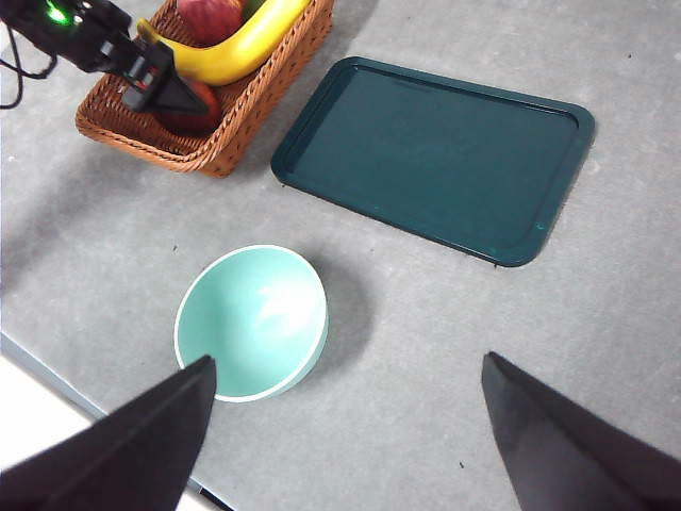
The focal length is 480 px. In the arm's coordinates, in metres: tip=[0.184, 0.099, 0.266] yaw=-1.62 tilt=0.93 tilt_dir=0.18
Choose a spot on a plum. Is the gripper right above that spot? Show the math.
Plum: pixel (195, 120)
Spot straight below the gripper: (450, 471)
Gap right in the image ≈ -0.221 m
Gap up in the image ≈ 0.327 m
Image right, in the arm's axes = (cos(yaw), sin(yaw)) = (cos(-1.62), sin(-1.62)) = (-0.049, -0.999)
Image up, in the arm's axes = (-sin(yaw), cos(yaw)) = (0.999, -0.049)
Move = gap right × image right + gap up × image up = -0.221 × (-0.049, -0.999) + 0.327 × (0.999, -0.049) = (0.338, 0.205) m
Target = tip + move = (0.184, 0.099) + (0.338, 0.205) = (0.522, 0.304) m
Distance to move = √(0.338² + 0.205²) = 0.395 m
Lined up (within 0.02 m)? 0.395 ≥ 0.02, so no
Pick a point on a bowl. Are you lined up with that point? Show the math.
Bowl: pixel (252, 318)
Spot straight below the gripper: (450, 471)
Gap right in the image ≈ -0.153 m
Gap up in the image ≈ 0.120 m
Image right, in the arm's axes = (cos(yaw), sin(yaw)) = (cos(-1.62), sin(-1.62)) = (-0.049, -0.999)
Image up, in the arm's axes = (-sin(yaw), cos(yaw)) = (0.999, -0.049)
Move = gap right × image right + gap up × image up = -0.153 × (-0.049, -0.999) + 0.120 × (0.999, -0.049) = (0.127, 0.147) m
Target = tip + move = (0.184, 0.099) + (0.127, 0.147) = (0.311, 0.246) m
Distance to move = √(0.127² + 0.147²) = 0.194 m
Lined up (within 0.02 m)? 0.194 ≥ 0.02, so no
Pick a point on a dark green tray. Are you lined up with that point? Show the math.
Dark green tray: pixel (436, 154)
Spot straight below the gripper: (450, 471)
Gap right in the image ≈ 0.014 m, ignoring height (the point only appears left of the landing spot because of the viewpoint)
Gap up in the image ≈ 0.262 m
Image right, in the arm's axes = (cos(yaw), sin(yaw)) = (cos(-1.62), sin(-1.62)) = (-0.049, -0.999)
Image up, in the arm's axes = (-sin(yaw), cos(yaw)) = (0.999, -0.049)
Move = gap right × image right + gap up × image up = 0.014 × (-0.049, -0.999) + 0.262 × (0.999, -0.049) = (0.261, -0.027) m
Target = tip + move = (0.184, 0.099) + (0.261, -0.027) = (0.445, 0.072) m
Distance to move = √(0.261² + (-0.027)²) = 0.262 m
Lined up (within 0.02 m)? 0.262 ≥ 0.02, so no
